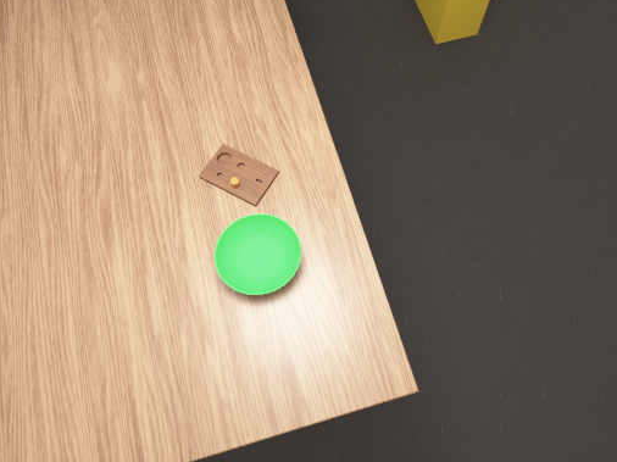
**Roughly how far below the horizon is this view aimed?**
66 deg

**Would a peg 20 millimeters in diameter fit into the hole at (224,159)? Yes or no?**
yes

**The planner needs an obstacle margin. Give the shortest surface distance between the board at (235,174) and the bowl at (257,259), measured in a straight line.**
43 millimeters

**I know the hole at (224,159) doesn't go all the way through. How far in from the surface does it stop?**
9 millimeters

